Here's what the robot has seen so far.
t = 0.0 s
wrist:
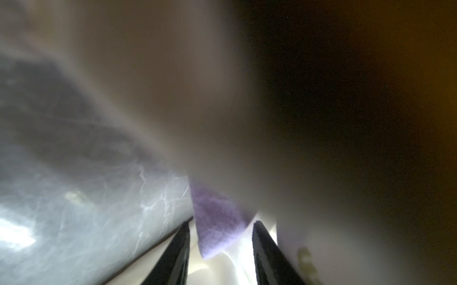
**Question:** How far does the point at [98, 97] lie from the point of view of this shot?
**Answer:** 6.2 cm.

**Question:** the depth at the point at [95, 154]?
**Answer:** 7.0 cm.

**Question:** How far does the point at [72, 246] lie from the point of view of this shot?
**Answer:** 8.0 cm.

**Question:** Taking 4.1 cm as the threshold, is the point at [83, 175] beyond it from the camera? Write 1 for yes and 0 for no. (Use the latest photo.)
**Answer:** 1

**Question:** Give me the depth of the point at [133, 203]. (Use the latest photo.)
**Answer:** 9.7 cm.

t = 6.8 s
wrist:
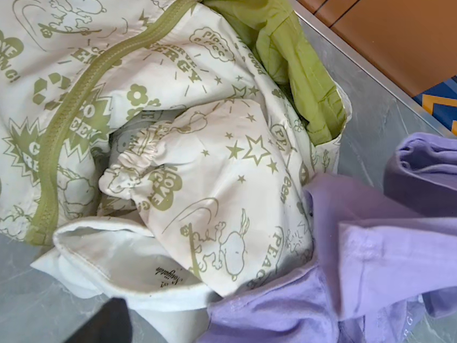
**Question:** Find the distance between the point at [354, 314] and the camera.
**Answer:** 28.8 cm.

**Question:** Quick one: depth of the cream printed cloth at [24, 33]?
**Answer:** 33.4 cm.

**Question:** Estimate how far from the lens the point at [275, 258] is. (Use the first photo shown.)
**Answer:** 6.7 cm.

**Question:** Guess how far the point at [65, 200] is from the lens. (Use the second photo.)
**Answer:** 33.2 cm.

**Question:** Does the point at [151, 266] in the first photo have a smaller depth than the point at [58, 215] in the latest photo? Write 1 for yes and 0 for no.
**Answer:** 1

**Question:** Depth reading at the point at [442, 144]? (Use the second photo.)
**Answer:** 32.1 cm.

